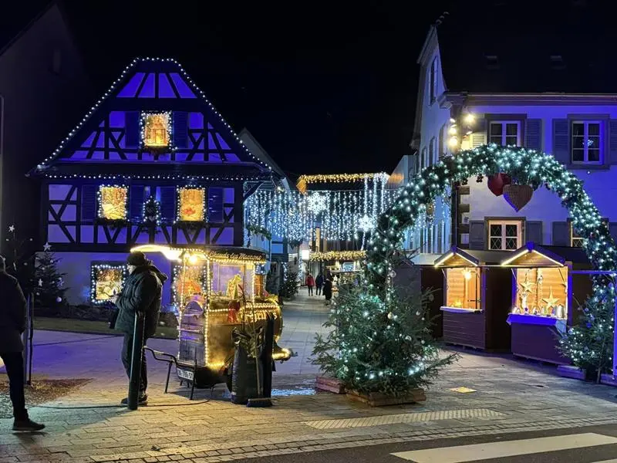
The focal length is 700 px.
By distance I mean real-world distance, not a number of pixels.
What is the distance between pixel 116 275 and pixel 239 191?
5.67 m

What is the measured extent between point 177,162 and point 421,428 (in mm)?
19799

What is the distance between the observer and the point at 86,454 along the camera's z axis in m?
6.34

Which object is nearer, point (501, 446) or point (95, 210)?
point (501, 446)

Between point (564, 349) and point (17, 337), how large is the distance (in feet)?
31.4

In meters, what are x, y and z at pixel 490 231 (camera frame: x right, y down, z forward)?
(5.79, -0.01, 22.09)

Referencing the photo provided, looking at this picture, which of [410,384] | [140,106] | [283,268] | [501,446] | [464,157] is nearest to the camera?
[501,446]

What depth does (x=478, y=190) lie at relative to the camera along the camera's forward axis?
21859 mm

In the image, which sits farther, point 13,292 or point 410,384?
point 410,384

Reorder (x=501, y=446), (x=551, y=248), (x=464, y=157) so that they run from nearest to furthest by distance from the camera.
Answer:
(x=501, y=446) < (x=464, y=157) < (x=551, y=248)

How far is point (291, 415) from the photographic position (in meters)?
8.50

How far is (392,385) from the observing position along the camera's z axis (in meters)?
9.51

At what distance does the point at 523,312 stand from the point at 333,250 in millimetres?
52349

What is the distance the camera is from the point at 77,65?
3164 centimetres

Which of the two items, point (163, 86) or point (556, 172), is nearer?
point (556, 172)

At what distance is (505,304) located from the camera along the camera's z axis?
17.2m

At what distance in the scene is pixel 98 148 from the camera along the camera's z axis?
2634cm

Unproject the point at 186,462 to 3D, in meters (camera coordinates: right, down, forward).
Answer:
(-1.09, 2.07, 6.24)

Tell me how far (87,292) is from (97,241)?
6.54 ft

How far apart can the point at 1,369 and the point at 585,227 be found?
10.3 meters

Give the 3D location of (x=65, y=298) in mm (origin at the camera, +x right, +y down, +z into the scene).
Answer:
(-9098, 2502, 26125)

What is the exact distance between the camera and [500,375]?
13.0 m

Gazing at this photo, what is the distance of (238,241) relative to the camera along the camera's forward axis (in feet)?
85.7
